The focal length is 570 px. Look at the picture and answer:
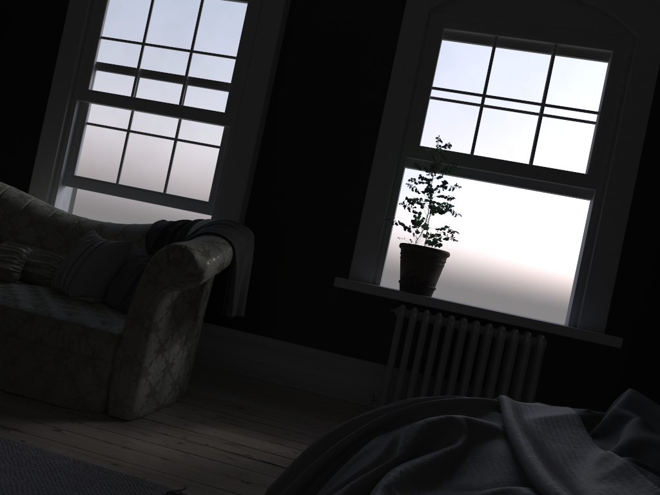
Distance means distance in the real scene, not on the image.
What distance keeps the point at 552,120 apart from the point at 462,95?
2.21 feet

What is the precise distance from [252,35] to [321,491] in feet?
12.8

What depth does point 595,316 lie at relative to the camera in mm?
4000

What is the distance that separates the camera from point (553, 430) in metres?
1.43

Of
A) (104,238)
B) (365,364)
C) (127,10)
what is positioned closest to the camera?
(104,238)

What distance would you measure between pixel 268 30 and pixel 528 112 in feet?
6.83

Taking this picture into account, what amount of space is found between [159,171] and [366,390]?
242cm

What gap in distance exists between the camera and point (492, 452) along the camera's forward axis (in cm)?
128

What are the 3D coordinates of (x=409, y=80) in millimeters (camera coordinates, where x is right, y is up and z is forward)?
(596, 1338, 4279)

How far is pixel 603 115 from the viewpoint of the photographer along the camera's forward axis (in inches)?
160

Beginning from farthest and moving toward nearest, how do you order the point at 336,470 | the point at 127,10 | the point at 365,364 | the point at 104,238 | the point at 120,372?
the point at 127,10 → the point at 365,364 → the point at 104,238 → the point at 120,372 → the point at 336,470

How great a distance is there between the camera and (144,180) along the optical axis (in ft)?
15.4

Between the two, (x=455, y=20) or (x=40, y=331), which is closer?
(x=40, y=331)

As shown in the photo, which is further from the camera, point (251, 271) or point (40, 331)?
point (251, 271)

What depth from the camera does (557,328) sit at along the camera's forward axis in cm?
389

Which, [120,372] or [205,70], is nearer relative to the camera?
[120,372]

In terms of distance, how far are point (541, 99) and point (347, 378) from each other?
2526 millimetres

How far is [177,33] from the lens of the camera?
4.66m

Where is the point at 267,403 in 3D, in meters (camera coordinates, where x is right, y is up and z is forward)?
(-0.42, -0.96, 3.82)

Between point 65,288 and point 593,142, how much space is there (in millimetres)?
3727

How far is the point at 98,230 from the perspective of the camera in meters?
4.10

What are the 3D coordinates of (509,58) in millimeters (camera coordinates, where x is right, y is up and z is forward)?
(1327, 1478, 4224)

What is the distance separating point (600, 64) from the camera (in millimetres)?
4118
